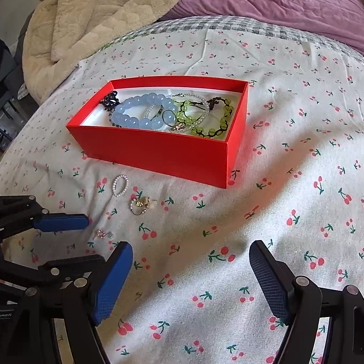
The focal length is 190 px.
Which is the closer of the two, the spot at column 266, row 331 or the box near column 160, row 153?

The spot at column 266, row 331, I think.

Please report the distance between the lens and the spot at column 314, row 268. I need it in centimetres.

It's roughly 10.8 cm from the lens.

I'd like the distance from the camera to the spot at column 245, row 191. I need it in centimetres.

That's 15.6 cm.

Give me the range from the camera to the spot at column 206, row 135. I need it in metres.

Roughly 0.154 m.

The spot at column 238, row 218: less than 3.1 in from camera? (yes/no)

no

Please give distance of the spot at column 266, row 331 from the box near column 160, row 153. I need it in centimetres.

roughly 16.3 cm

